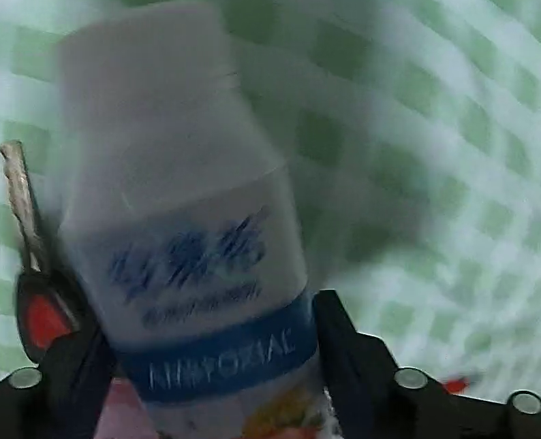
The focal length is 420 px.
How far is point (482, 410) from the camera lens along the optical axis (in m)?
0.074

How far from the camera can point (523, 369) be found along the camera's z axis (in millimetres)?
285

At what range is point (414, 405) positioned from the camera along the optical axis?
7.3cm

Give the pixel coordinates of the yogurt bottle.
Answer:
(192, 247)

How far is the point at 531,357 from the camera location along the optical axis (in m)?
0.283

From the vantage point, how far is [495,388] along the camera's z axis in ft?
0.936

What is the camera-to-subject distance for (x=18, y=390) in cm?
6.8

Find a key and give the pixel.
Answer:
(28, 247)
